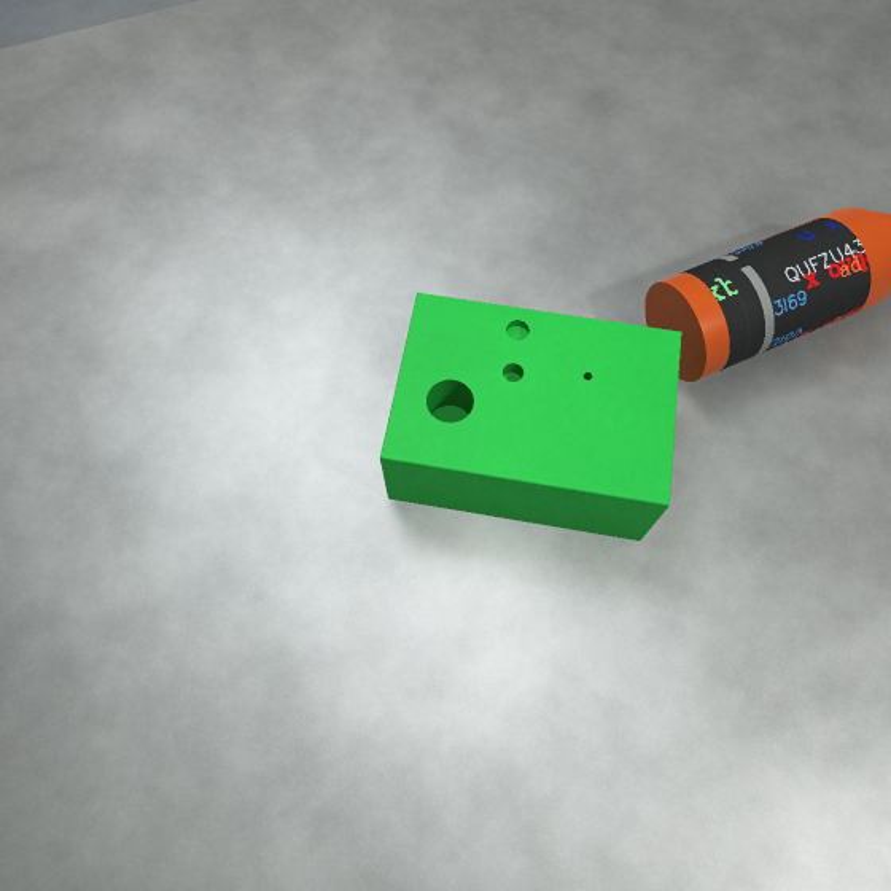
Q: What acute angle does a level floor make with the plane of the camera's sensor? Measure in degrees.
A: 23°
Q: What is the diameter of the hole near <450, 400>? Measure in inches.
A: 1.0 inches
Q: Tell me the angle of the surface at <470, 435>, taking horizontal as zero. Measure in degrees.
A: 0°
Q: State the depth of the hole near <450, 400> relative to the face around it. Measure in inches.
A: 1.2 inches
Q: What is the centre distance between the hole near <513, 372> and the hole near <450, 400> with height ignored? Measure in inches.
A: 1.4 inches
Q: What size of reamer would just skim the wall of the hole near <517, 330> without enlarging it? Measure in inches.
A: 0.5 inches
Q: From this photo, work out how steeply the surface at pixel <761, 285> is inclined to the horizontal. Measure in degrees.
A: 11°
